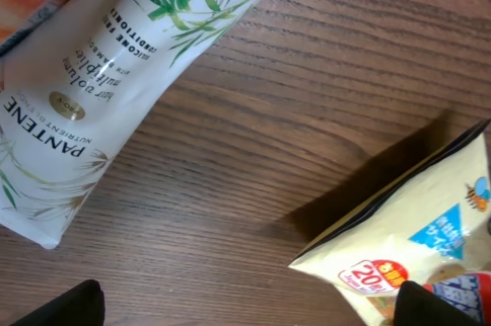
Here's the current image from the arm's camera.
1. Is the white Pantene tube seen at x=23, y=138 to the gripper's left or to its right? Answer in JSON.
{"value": "left"}
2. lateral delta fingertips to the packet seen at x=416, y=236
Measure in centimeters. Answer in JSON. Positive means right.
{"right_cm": 9.7}
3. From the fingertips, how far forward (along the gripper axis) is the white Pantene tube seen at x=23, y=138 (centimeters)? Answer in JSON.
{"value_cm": 4.7}
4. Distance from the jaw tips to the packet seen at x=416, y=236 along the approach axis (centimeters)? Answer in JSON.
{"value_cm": 8.2}
